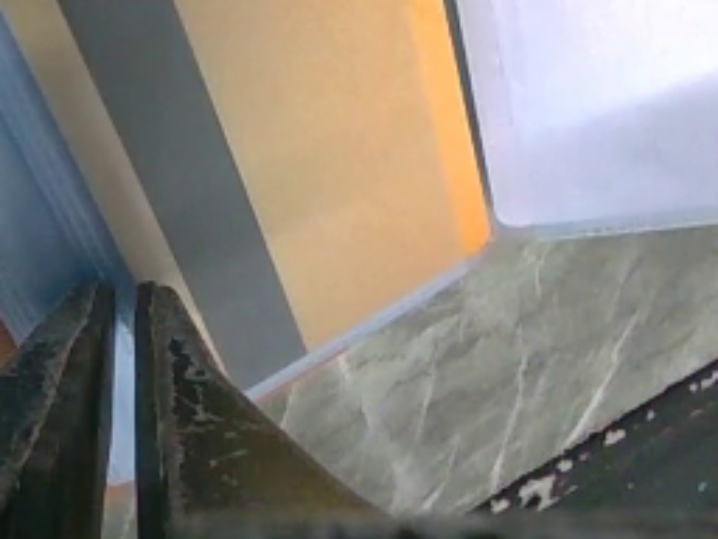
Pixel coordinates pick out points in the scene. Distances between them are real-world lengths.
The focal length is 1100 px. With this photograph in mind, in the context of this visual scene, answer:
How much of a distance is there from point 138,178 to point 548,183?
68mm

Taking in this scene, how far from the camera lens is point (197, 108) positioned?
136 millimetres

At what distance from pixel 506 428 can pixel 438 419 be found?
2.0 cm

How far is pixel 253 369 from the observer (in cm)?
16.6

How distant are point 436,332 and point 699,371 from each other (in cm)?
8.7

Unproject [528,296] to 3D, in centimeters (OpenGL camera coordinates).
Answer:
(3.1, -0.5, -21.5)

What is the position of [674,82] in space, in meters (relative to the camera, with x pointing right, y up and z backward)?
(0.043, 0.026, -0.161)

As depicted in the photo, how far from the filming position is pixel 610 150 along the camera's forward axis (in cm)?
17.0

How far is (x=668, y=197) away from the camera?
17.5cm

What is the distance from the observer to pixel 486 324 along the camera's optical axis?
211 mm

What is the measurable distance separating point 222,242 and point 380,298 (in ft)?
0.10

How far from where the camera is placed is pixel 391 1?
0.14m

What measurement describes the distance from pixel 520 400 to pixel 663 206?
64 millimetres

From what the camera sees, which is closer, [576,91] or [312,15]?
[312,15]

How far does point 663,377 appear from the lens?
0.26 metres

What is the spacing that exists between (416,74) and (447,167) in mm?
18

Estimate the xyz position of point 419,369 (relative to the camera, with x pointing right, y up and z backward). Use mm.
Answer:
(10, -18, -206)

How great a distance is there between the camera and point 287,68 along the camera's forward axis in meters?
0.14

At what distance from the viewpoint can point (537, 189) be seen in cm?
17.6
